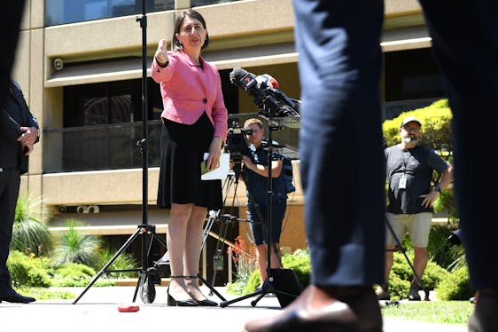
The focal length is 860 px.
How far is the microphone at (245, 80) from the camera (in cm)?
630.1
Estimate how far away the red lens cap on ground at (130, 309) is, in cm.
450.0
